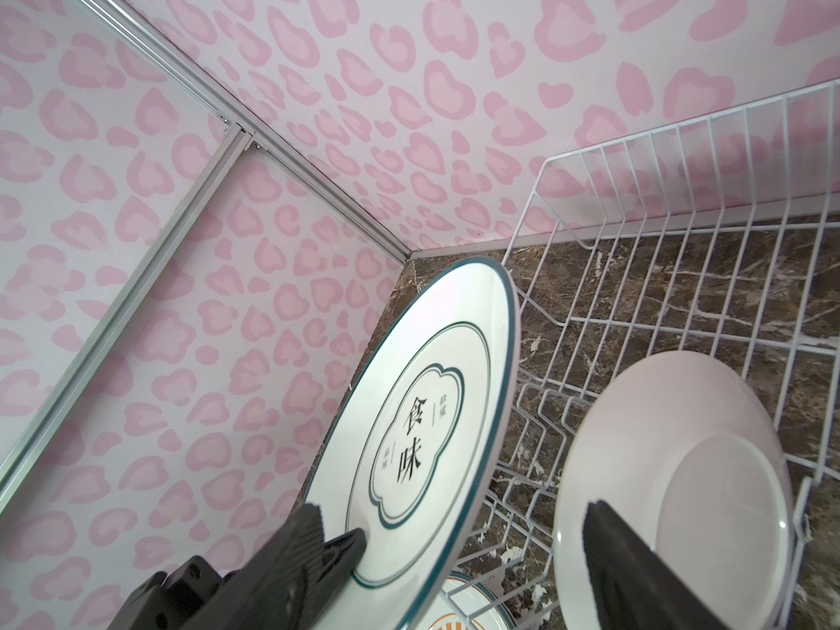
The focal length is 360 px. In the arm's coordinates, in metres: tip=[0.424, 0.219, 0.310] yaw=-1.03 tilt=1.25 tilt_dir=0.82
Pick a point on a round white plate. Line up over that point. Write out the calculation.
Round white plate: at (677, 453)
Where the gripper would land: (707, 595)
Offset right in the image ≈ 0.035 m (measured parallel to the ground, though from here the point appears left of the landing spot)
Offset up in the image ≈ 0.054 m
Image right, in the arm's axes = (cos(yaw), sin(yaw)) = (cos(-1.03), sin(-1.03)) = (0.515, -0.857)
Image up, in the arm's axes = (-sin(yaw), cos(yaw)) = (0.857, 0.515)
Move = offset right × image right + offset up × image up = 0.035 × (0.515, -0.857) + 0.054 × (0.857, 0.515) = (0.064, -0.002) m
New position = tip + move = (0.424, 0.219) + (0.064, -0.002) = (0.488, 0.217) m
Distance to move = √(0.064² + (-0.002)²) = 0.064 m
Lined up before the move (within 0.02 m)? 0.064 ≥ 0.02, so no
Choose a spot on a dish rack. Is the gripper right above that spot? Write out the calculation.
Dish rack: at (772, 281)
Where the gripper would land: (707, 595)
Offset right in the image ≈ 0.142 m
Offset up in the image ≈ 0.218 m
Image right, in the arm's axes = (cos(yaw), sin(yaw)) = (cos(-1.03), sin(-1.03)) = (0.515, -0.857)
Image up, in the arm's axes = (-sin(yaw), cos(yaw)) = (0.857, 0.515)
Move = offset right × image right + offset up × image up = 0.142 × (0.515, -0.857) + 0.218 × (0.857, 0.515) = (0.260, -0.009) m
New position = tip + move = (0.424, 0.219) + (0.260, -0.009) = (0.684, 0.210) m
Distance to move = √(0.260² + (-0.009)²) = 0.260 m
Lined up (within 0.02 m)? 0.260 ≥ 0.02, so no
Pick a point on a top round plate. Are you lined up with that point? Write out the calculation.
Top round plate: at (401, 478)
Where the gripper would land: (707, 595)
Offset right in the image ≈ -0.078 m
Offset up in the image ≈ 0.037 m
Image right, in the arm's axes = (cos(yaw), sin(yaw)) = (cos(-1.03), sin(-1.03)) = (0.515, -0.857)
Image up, in the arm's axes = (-sin(yaw), cos(yaw)) = (0.857, 0.515)
Move = offset right × image right + offset up × image up = -0.078 × (0.515, -0.857) + 0.037 × (0.857, 0.515) = (-0.008, 0.086) m
New position = tip + move = (0.424, 0.219) + (-0.008, 0.086) = (0.416, 0.305) m
Distance to move = √((-0.008)² + 0.086²) = 0.086 m
Lined up (within 0.02 m)? 0.086 ≥ 0.02, so no
